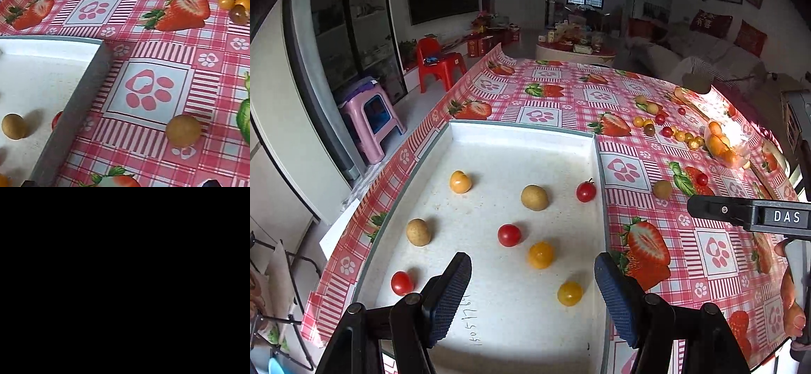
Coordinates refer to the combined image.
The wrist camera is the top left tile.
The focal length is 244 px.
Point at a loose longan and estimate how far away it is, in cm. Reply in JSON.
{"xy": [183, 130], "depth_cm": 17.5}
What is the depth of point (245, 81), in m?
0.198
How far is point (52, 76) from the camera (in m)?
0.275
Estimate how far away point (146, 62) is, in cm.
24.2
